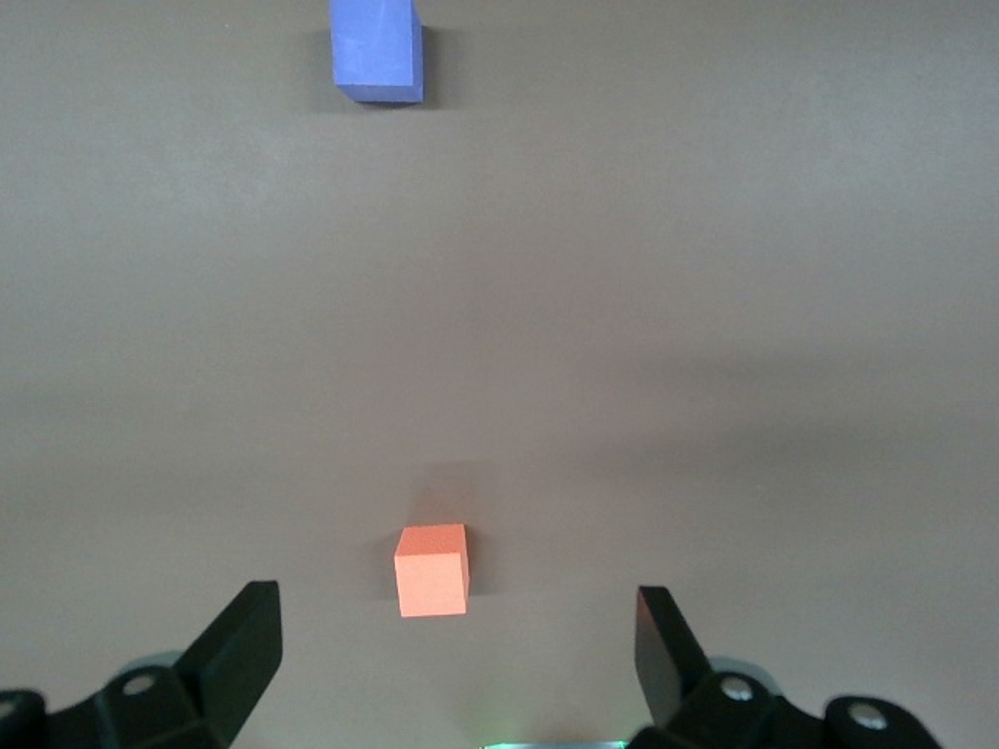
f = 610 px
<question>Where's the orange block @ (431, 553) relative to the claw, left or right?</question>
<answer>Left.</answer>
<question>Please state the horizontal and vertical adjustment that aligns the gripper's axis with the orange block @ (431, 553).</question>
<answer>Left by 5.1 centimetres / down by 14.4 centimetres.</answer>
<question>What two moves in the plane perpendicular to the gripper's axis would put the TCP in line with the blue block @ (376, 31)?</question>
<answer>Left by 7.8 centimetres / up by 27.7 centimetres.</answer>
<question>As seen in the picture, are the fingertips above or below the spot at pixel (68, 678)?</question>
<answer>Above.</answer>
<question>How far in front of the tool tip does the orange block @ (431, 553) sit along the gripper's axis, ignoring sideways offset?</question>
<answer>Approximately 37.1 centimetres.</answer>
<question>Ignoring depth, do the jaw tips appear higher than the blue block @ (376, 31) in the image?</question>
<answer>No.</answer>
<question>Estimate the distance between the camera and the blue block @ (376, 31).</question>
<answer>Approximately 43.5 centimetres.</answer>
